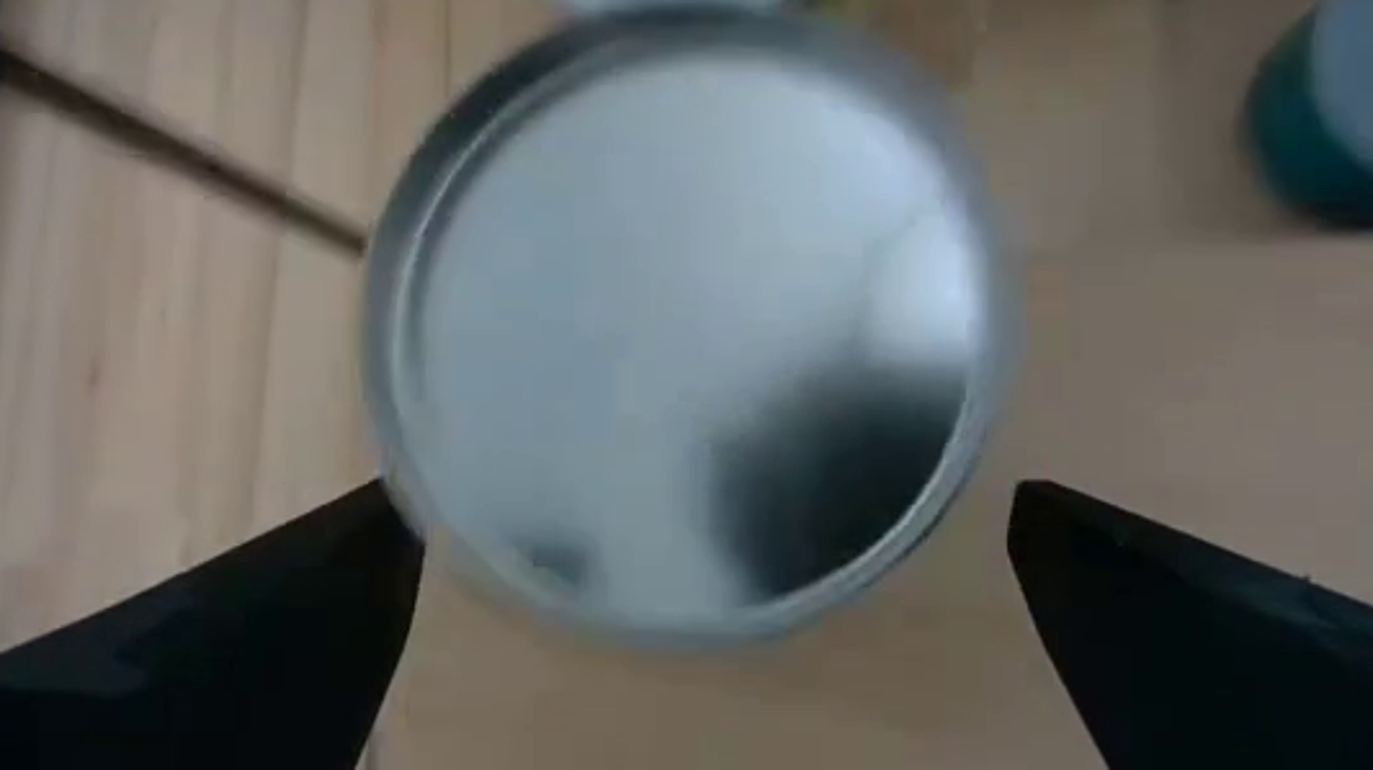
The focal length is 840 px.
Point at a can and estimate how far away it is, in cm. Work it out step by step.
Location: (683, 320)
Edges: (366, 292), (1008, 346)
Apparent span = sqrt((1008 - 366)^2 + (346 - 292)^2) = 644 px
True span ≈ 6.2 cm
Distance from the camera = focal length * true span / apparent span = 840 * 6.2 / 644 = 8.1 cm
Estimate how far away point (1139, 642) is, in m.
0.084
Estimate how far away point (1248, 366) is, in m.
0.155
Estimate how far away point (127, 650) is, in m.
0.060
